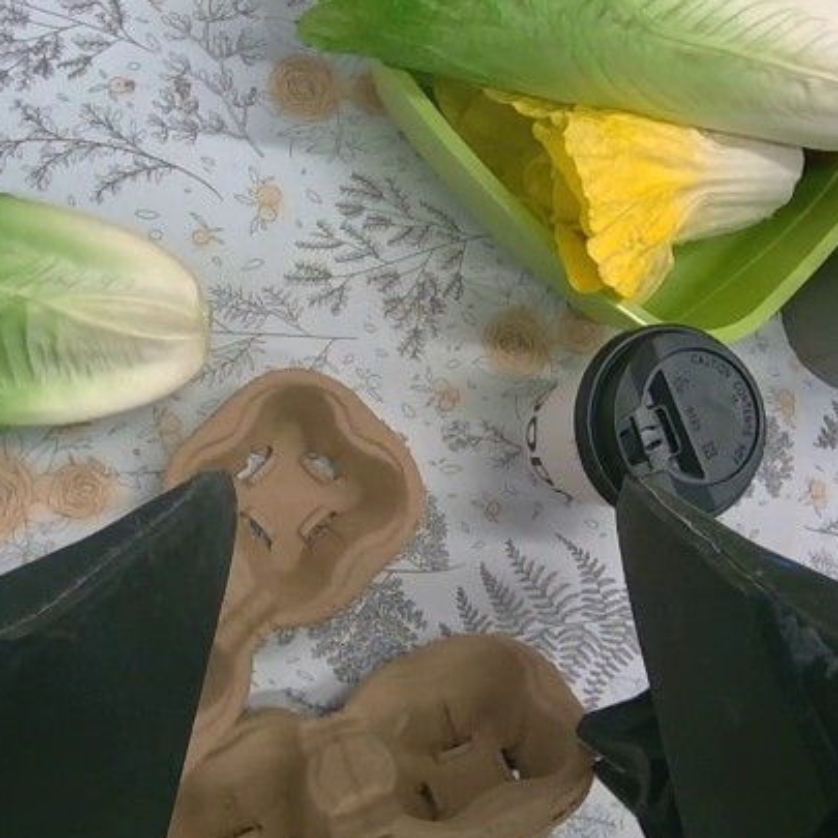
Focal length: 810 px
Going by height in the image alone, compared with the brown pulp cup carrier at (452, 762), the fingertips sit higher.
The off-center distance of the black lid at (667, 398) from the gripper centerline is 10.1 cm to the right.
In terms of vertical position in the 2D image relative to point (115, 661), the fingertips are further up.
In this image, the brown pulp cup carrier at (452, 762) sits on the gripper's right.
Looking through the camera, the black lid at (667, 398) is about 34.7 cm away.
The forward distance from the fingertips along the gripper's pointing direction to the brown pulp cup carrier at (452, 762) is 3.3 cm.
